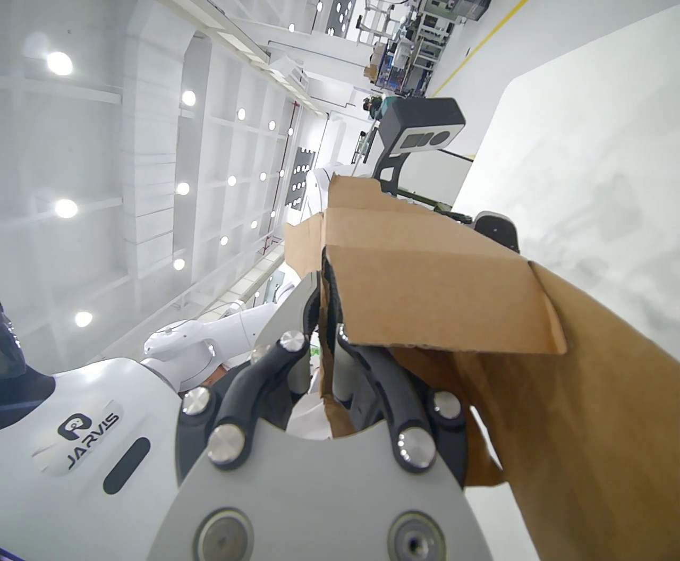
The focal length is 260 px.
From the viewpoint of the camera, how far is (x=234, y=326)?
1.735ft

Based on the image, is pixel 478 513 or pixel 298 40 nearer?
pixel 478 513

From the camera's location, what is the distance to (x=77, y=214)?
3.201 m

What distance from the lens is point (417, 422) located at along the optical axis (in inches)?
2.40

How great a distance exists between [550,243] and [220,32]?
5.181 m

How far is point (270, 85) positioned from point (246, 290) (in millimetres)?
4674

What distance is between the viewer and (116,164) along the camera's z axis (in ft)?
11.440

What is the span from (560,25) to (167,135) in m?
4.742

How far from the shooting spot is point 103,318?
12.727 feet

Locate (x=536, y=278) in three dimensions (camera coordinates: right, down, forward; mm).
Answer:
(68, 5, 81)

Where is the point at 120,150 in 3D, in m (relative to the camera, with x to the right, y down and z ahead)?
(-3.107, -1.631, 3.481)

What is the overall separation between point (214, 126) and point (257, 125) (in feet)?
4.150

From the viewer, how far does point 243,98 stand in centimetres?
485.7

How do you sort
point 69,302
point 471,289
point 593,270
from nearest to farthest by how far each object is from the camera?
1. point 471,289
2. point 593,270
3. point 69,302

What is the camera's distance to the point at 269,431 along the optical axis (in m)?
0.061

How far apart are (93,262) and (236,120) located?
11.565 ft

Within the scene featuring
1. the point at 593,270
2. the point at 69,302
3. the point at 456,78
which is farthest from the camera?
the point at 69,302

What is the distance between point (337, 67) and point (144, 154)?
133.66 inches

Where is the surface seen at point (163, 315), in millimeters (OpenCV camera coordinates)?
(-3340, 1020, 4792)

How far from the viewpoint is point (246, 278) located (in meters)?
6.512

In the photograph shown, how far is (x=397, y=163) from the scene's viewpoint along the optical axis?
277 mm
